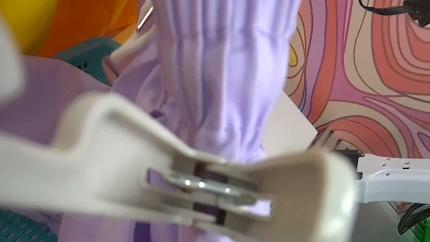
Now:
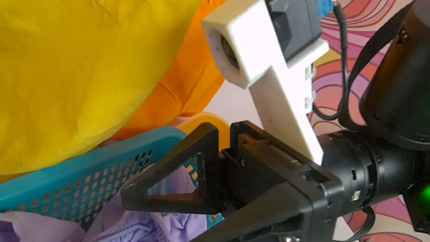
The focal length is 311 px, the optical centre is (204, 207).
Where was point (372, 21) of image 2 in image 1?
out of view
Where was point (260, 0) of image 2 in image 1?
out of view
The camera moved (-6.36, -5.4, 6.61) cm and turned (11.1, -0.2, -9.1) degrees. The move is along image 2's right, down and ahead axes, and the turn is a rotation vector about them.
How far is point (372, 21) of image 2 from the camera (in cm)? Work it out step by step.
Same point in image 1: out of view, so can't triangulate
Depth ≈ 61.8 cm
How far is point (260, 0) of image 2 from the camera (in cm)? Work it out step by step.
Same point in image 1: out of view, so can't triangulate
Depth ≈ 13.3 cm
